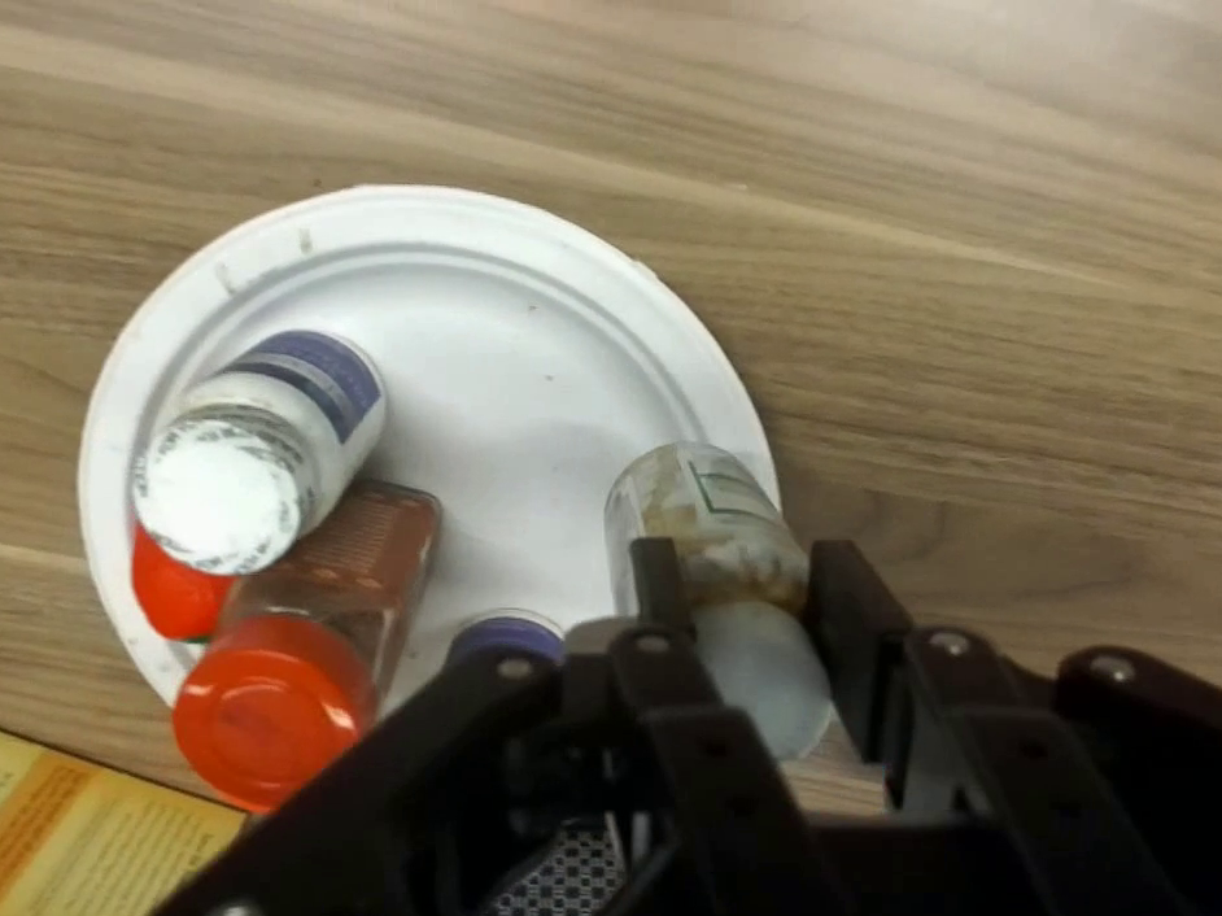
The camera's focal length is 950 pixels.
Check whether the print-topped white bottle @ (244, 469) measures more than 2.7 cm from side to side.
yep

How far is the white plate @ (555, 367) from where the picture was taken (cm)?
29.2

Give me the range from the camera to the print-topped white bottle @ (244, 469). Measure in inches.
8.6

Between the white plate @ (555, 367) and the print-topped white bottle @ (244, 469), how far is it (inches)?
4.2

